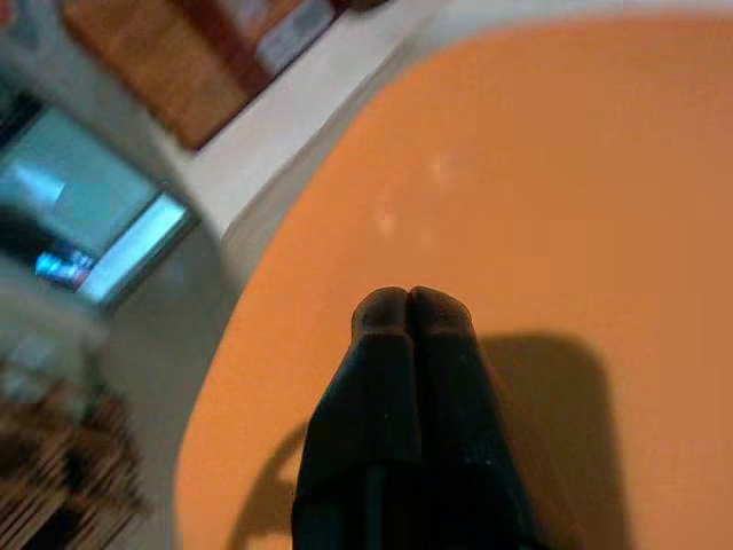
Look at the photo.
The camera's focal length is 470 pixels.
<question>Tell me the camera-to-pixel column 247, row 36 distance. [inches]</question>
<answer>14</answer>
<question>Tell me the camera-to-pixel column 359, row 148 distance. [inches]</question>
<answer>8</answer>
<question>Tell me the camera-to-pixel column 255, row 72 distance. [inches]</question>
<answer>14</answer>
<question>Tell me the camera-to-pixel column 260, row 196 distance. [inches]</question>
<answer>11</answer>
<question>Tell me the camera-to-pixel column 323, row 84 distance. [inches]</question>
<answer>13</answer>
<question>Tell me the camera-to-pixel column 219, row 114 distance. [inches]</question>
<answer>14</answer>
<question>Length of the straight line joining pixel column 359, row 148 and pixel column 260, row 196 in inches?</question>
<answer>4</answer>
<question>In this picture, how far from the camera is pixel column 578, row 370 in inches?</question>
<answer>4</answer>
